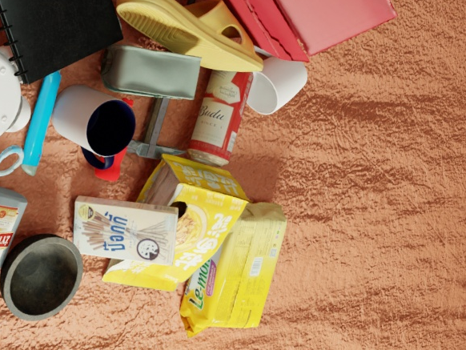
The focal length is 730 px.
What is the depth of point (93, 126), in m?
0.974
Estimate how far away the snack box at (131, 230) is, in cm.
106.7
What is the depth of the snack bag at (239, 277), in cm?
126.0
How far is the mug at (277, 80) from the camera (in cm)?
121.8
